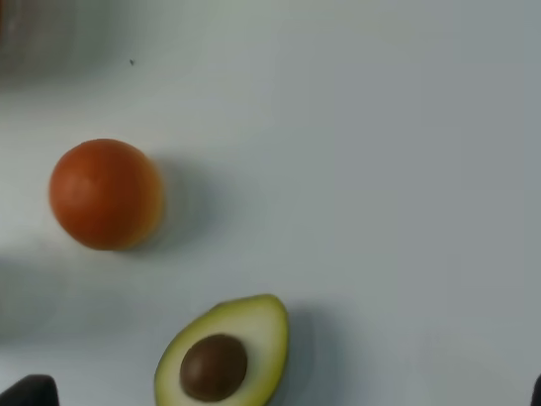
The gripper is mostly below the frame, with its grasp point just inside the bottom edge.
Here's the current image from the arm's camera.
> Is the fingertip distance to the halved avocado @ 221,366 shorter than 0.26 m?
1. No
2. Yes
2
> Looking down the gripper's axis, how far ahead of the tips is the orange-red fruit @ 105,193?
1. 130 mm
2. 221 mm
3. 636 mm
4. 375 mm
2
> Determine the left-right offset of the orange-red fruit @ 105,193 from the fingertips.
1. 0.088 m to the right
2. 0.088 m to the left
2
